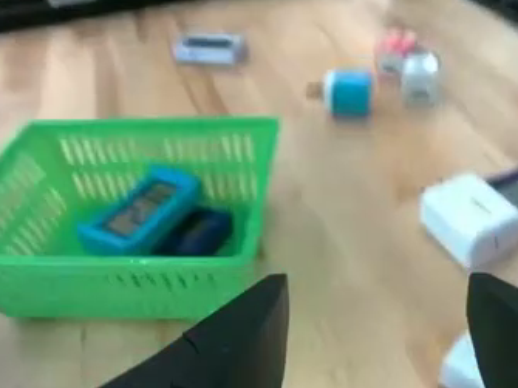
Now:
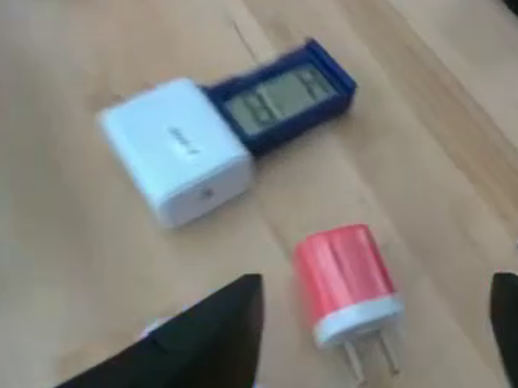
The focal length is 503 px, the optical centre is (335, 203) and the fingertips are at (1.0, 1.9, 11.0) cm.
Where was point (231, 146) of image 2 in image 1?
[512, 208]
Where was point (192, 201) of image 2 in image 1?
[489, 247]
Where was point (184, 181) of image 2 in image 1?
[486, 229]
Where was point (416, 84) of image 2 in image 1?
out of view
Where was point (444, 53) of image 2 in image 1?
out of view
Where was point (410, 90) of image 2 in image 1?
out of view
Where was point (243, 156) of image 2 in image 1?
out of view
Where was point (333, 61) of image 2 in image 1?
out of view
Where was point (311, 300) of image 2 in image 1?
out of view
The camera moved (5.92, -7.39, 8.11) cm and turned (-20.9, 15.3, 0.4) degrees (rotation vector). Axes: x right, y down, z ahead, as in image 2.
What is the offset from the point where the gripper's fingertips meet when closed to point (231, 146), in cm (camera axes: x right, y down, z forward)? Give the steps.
Same point in image 1: (512, 208)
Lens distortion: small
Corrected for the turn = (512, 208) rotated by (20.9, -15.3, -0.4) degrees = (375, 20)
Parallax in x = 375 - 231 = 144 px
Pixels from centre = 375 - 335 = 40 px
Depth = (focal length × move right - pixels from centre × move ahead) / parallax = (503 × 5.92 - 40 × 8.11) / 144 = (2977.76 - 324.4) / 144 = 2653.36 / 144 = 18.4 cm
Right of the camera = (x - centre x) × depth / focal length = (231 - 335) × 18.4 / 503 = -3.8 cm
Down from the camera = (y - centre y) × depth / focal length = (146 - 203) × 18.4 / 503 = -2.1 cm
Offset = (right, down, depth) - fingertips = (-3.8, -2.1, 18.4) - (1.0, 1.9, 11.0) = (-4.8, -4.0, 7.4) cm
Between the fingers? no
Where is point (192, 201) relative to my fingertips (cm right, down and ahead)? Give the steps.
Same point in image 1: (489, 247)
Lens distortion: small
Corrected for the turn = (489, 247) rotated by (20.9, -15.3, -0.4) degrees = (351, 60)
Parallax in x = 351 - 192 = 159 px
Pixels from centre = 351 - 335 = 16 px
Depth = (focal length × move right - pixels from centre × move ahead) / parallax = (503 × 5.92 - 16 × 8.11) / 159 = (2977.76 - 129.76) / 159 = 2848 / 159 = 17.9 cm
Right of the camera = (x - centre x) × depth / focal length = (192 - 335) × 17.9 / 503 = -5.1 cm
Down from the camera = (y - centre y) × depth / focal length = (201 - 203) × 17.9 / 503 = -0.1 cm
Offset = (right, down, depth) - fingertips = (-5.1, -0.1, 17.9) - (1.0, 1.9, 11.0) = (-6.1, -2.0, 6.9) cm
Between the fingers? no
